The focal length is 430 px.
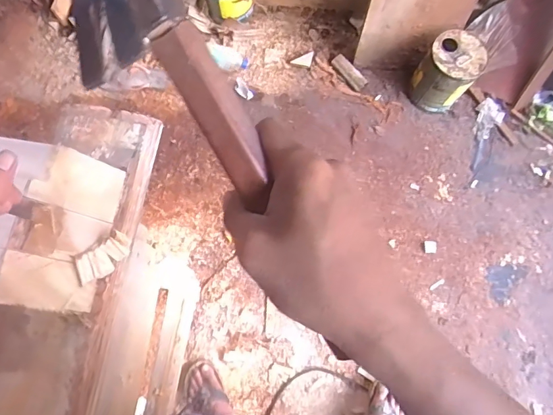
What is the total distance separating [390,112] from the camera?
145.2 centimetres

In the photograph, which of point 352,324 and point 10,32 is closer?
point 352,324

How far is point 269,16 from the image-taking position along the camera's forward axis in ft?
5.079

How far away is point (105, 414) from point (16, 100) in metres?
1.281

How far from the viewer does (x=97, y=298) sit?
479mm

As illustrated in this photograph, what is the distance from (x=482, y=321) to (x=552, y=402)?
0.305 metres

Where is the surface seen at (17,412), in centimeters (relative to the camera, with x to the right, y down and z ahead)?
(-27.3, 21.6, 43.5)

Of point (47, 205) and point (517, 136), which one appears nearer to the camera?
point (47, 205)

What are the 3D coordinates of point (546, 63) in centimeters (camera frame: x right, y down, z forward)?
(84.9, -45.3, 140.5)

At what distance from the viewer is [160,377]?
829 mm

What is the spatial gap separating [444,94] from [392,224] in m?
0.441

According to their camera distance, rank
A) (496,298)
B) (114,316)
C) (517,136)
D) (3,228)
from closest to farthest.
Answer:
(3,228), (114,316), (496,298), (517,136)

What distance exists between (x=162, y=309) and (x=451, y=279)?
0.905 metres

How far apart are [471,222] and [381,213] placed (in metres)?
0.284

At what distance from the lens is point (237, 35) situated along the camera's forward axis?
151.5 cm

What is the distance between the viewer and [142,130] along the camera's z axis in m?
0.537

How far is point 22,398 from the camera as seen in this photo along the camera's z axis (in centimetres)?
43.8

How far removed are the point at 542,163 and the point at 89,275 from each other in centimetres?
147.1

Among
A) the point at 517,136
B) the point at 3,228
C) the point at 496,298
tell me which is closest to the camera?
the point at 3,228

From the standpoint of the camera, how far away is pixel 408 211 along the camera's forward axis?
1.363 metres

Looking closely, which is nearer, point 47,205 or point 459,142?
point 47,205

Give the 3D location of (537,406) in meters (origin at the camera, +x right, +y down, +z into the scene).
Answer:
(0.745, 0.568, 1.275)

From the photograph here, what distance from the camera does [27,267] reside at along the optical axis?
1.402ft
